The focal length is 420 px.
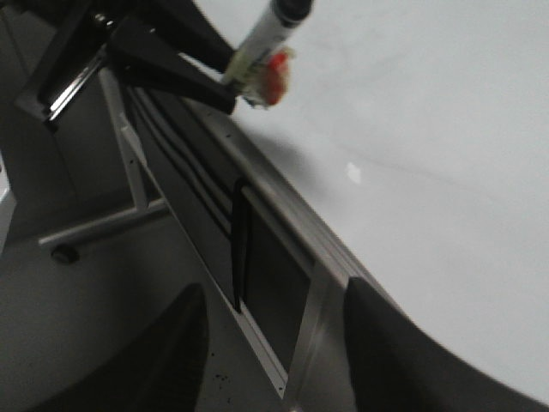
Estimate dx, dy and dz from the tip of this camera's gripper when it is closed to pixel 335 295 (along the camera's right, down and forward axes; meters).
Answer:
(0.035, 0.029, 0.143)

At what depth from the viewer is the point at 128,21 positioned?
21.2cm

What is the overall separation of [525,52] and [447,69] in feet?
0.12

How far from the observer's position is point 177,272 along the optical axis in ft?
4.12

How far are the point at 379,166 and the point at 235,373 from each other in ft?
3.20

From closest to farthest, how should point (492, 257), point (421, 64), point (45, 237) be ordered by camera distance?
point (492, 257) < point (421, 64) < point (45, 237)

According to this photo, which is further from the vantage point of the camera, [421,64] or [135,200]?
[135,200]

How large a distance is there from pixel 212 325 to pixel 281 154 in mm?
965

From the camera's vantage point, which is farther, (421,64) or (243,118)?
(243,118)

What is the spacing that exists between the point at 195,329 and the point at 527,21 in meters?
0.23

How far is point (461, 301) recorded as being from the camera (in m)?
0.21

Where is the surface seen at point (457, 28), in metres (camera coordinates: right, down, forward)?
(0.102, -0.095, 0.240)

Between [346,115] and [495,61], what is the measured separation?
0.09m

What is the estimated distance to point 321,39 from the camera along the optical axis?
0.973 feet

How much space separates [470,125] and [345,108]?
0.08m

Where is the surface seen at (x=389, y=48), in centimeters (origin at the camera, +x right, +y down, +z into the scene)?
(7.0, -9.2, 26.3)

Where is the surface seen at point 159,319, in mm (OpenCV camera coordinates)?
(-25, 26, 90)

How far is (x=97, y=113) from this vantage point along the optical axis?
1054 millimetres

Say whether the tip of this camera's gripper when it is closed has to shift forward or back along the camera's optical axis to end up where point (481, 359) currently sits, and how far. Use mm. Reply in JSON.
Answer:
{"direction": "forward", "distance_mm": 82}

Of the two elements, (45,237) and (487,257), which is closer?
(487,257)

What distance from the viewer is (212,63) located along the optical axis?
235 millimetres

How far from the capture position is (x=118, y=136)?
106.5cm

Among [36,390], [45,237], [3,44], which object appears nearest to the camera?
[3,44]

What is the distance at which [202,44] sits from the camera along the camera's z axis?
0.756 ft

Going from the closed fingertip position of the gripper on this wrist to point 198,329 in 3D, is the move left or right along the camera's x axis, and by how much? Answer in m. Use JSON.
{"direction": "left", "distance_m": 0.019}

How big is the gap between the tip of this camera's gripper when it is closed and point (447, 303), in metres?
0.13

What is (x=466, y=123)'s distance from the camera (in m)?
0.23
